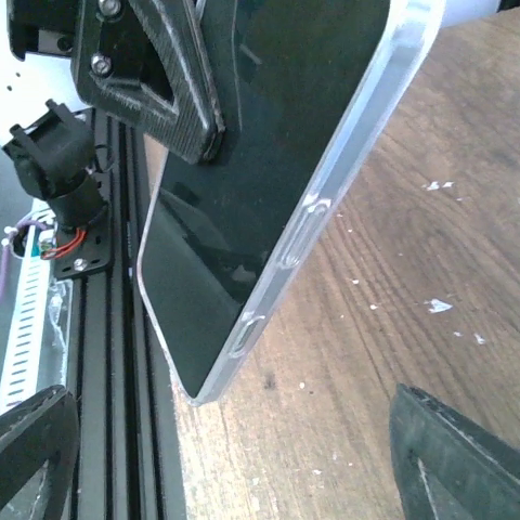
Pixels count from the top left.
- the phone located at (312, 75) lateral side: Right.
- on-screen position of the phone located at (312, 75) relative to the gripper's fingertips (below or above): Above.
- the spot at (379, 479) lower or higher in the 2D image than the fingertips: Lower.
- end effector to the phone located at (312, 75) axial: 0.9in.
